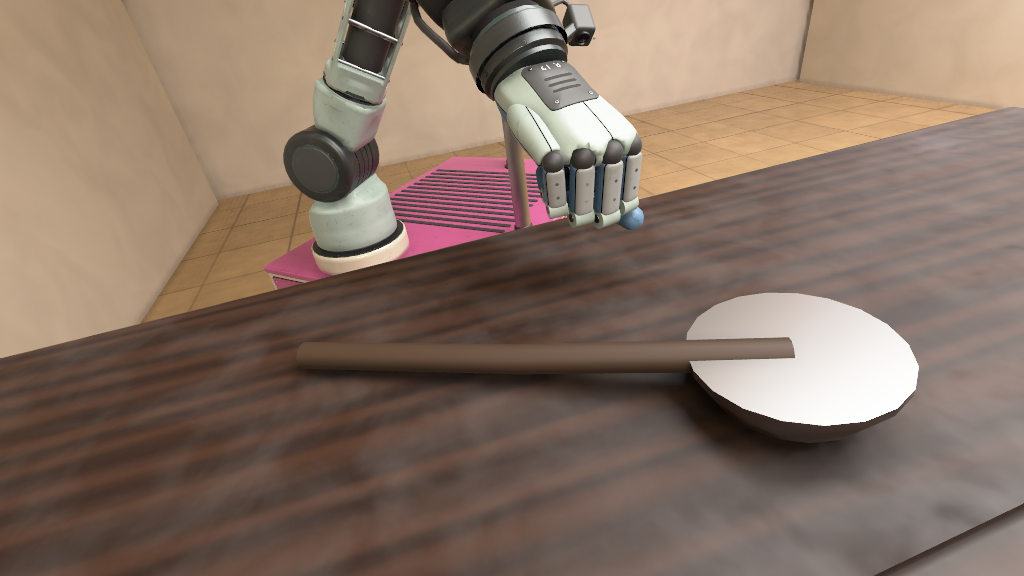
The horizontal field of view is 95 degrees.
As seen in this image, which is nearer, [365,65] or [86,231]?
[365,65]

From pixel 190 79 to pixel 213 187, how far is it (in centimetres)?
73.9

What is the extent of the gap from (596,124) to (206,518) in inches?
10.69

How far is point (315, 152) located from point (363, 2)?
250 mm

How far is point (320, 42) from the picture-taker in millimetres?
3278

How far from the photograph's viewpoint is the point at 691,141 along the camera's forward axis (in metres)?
3.36

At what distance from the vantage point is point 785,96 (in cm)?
412.0

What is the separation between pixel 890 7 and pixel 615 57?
6.774 feet

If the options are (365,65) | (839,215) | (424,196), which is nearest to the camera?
(839,215)

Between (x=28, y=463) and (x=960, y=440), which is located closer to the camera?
(x=960, y=440)

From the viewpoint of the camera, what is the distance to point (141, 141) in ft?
8.44

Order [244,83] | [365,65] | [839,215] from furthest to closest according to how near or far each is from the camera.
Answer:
[244,83] → [365,65] → [839,215]

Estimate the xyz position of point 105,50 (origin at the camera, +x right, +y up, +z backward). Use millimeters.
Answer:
(-2120, 1239, -2454)

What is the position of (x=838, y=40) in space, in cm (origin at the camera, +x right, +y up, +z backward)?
(280.4, 212.6, -404.2)

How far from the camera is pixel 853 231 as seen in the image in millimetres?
343

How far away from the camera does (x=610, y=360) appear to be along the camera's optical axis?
9.04 inches

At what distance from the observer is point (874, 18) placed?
372.4 cm

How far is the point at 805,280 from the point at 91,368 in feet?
1.54

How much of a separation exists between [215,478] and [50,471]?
3.77 inches

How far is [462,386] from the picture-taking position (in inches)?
10.03

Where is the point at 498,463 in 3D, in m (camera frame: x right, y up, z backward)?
(-0.006, -0.078, -0.210)

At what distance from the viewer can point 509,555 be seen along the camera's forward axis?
0.17 metres
